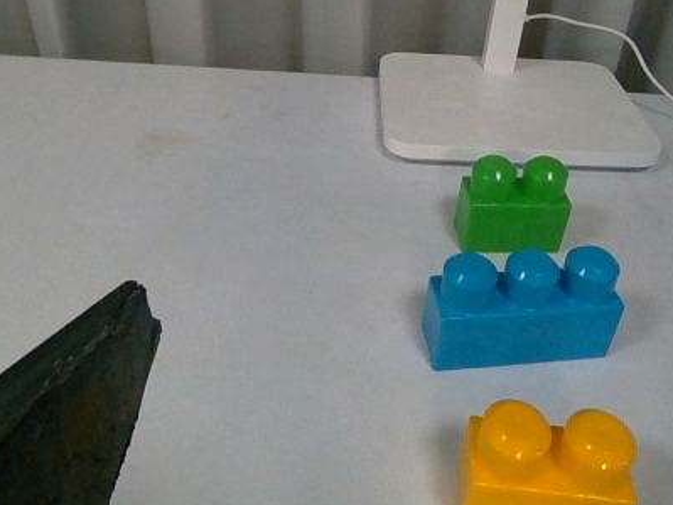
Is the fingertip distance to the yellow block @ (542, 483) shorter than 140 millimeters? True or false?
False
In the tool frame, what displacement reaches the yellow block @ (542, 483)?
Right: 61 millimeters, down: 158 millimeters and forward: 87 millimeters
